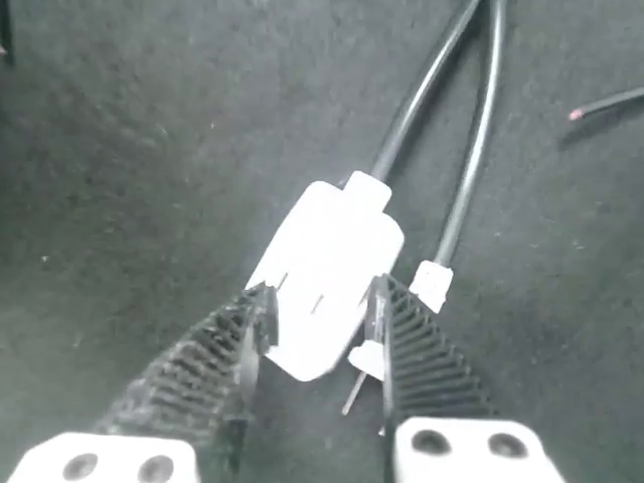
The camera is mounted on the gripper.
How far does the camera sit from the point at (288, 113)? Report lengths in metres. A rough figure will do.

Roughly 0.14 metres.

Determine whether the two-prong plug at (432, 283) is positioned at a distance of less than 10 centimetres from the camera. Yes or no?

No.

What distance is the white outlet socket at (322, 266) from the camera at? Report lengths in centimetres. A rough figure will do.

Roughly 12 centimetres.

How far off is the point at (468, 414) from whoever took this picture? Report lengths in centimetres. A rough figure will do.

Roughly 8 centimetres.

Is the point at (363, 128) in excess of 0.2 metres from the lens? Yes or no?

No.

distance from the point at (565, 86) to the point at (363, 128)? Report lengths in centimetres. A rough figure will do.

Roughly 6 centimetres.

